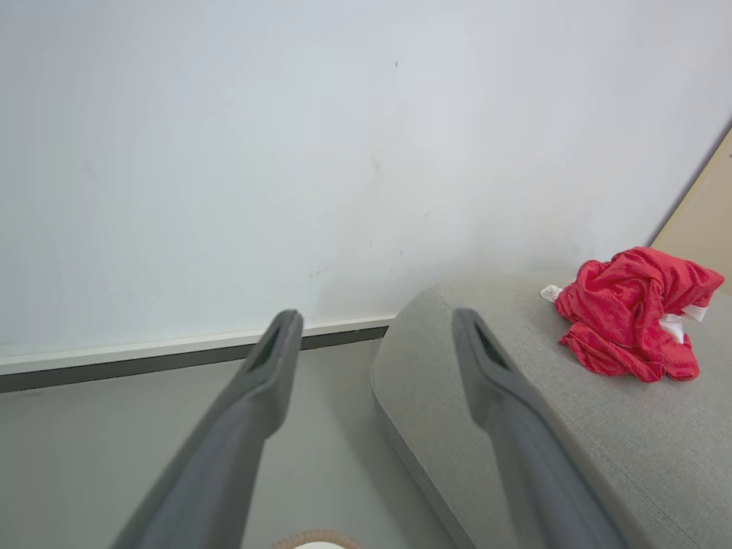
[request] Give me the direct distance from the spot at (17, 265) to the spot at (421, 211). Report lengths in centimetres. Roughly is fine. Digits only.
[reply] 68
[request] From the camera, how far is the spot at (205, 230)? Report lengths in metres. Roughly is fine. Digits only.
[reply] 0.60
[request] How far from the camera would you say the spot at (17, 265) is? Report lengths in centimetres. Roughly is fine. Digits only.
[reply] 49
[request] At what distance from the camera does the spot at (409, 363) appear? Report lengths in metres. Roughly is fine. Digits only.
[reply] 0.58
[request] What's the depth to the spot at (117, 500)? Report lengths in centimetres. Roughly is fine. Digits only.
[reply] 49
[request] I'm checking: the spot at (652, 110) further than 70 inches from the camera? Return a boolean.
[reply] False
